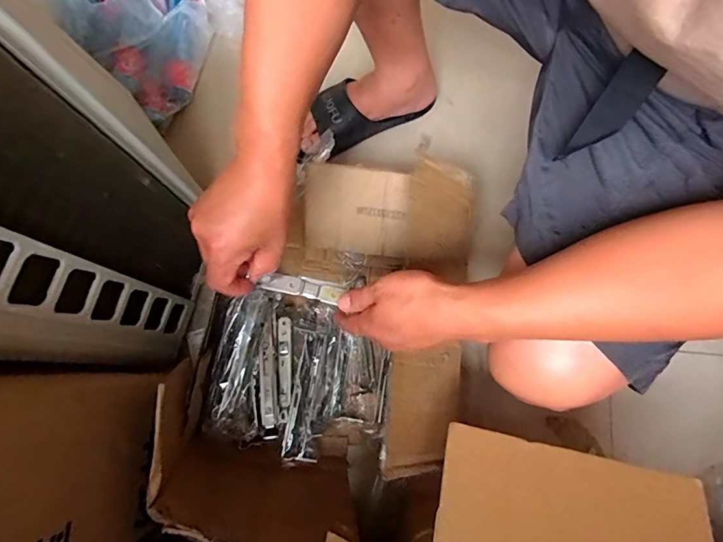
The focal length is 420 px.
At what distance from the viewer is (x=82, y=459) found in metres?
0.408

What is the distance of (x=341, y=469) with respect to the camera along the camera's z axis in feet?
2.135

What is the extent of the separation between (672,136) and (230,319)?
1.836 feet

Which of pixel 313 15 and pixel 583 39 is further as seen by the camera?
pixel 583 39

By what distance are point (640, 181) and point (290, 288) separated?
1.202ft

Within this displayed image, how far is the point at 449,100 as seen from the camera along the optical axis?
2.557 ft

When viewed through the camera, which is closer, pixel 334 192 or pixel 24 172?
pixel 24 172

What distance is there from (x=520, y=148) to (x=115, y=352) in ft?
2.386

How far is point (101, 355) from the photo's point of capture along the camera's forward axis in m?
0.518

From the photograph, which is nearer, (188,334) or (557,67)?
(557,67)

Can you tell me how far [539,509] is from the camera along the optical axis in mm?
416

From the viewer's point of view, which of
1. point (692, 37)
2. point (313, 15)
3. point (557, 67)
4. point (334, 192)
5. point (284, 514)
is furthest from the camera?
point (334, 192)

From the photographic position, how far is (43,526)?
36.5 cm

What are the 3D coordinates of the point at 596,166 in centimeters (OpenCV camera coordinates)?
(22.2, -9.8, 38.6)

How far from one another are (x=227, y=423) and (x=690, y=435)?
2.367 ft

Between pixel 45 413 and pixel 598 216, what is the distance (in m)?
0.505

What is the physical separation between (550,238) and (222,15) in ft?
2.553

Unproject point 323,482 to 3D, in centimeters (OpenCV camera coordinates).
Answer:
(-5.6, 31.3, 62.7)

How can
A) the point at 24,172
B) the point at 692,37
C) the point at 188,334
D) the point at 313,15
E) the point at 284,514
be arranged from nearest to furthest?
the point at 692,37 < the point at 313,15 < the point at 24,172 < the point at 284,514 < the point at 188,334

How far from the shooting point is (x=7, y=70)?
339 mm

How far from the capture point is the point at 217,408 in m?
0.608

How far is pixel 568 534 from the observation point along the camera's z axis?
1.331 feet

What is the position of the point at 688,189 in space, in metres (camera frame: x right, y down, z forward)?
(0.284, -0.071, 0.352)
